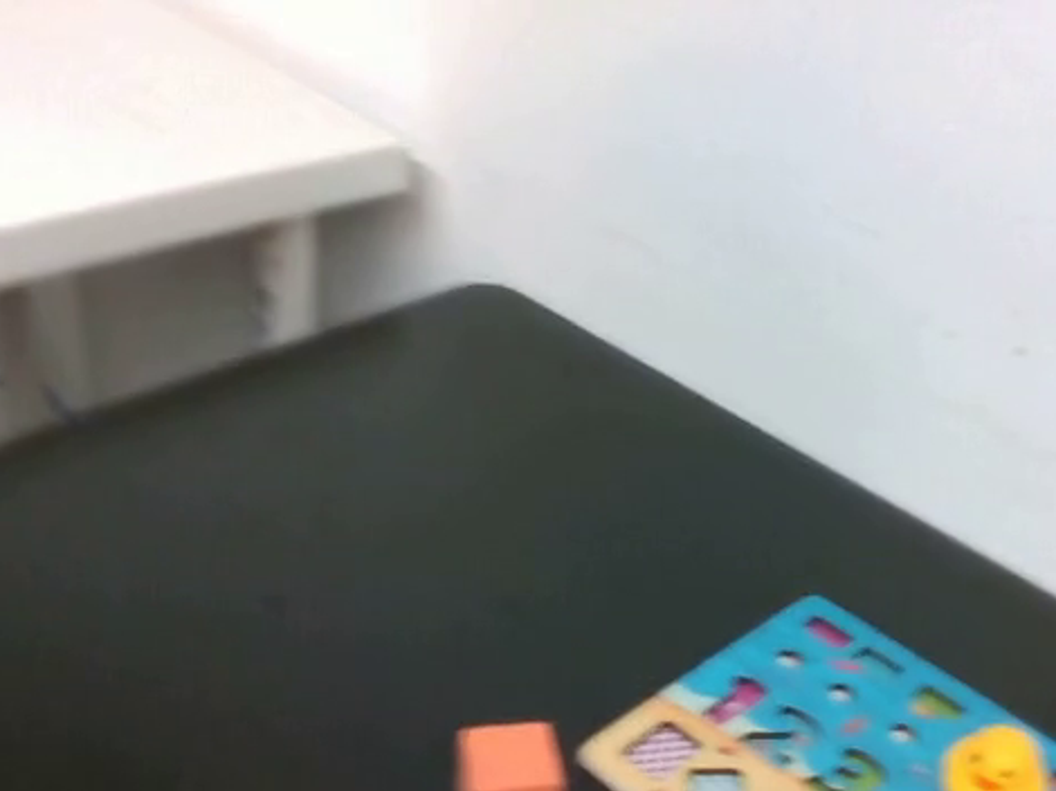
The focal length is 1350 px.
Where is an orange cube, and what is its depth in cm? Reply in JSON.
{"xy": [508, 778], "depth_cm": 56.6}
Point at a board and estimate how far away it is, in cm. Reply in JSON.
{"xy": [771, 643], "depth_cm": 70.9}
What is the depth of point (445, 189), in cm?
100.6
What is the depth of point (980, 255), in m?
0.742
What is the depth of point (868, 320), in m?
0.808
